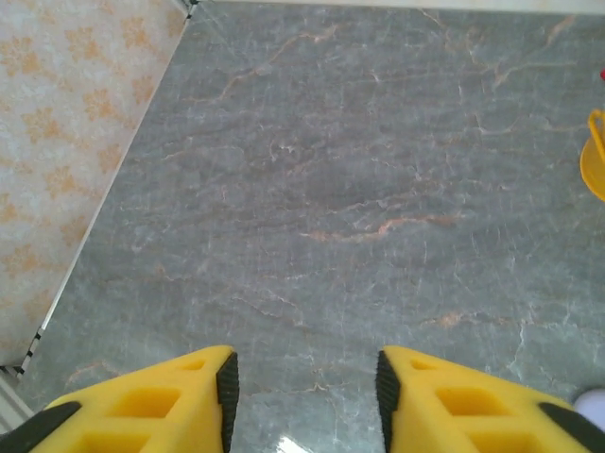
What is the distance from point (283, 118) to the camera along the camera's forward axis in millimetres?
496

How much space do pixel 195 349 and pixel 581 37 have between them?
0.549 metres

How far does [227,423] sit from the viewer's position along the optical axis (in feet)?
0.271

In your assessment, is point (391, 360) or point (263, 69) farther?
point (263, 69)

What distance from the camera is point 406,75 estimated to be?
0.439 m

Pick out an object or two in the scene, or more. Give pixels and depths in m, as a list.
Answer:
- grey marbled tabletop [312,189]: 0.449 m

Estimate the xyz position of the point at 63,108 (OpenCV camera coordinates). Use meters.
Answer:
(-0.383, -0.182, 0.578)

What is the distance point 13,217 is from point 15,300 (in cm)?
14.3

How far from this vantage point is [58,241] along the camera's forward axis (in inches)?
24.87

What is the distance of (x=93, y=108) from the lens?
2.018 feet

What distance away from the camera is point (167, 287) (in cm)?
49.9

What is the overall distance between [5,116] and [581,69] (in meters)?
0.716

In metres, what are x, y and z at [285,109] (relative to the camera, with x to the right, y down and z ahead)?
(-0.029, -0.155, 0.498)

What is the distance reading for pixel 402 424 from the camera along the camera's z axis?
0.235ft

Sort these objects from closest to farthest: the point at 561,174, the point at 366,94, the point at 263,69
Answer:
the point at 561,174
the point at 366,94
the point at 263,69

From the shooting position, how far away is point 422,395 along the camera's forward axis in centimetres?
6.5

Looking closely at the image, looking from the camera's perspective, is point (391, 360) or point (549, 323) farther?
point (549, 323)

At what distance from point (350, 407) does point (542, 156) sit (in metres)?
0.312
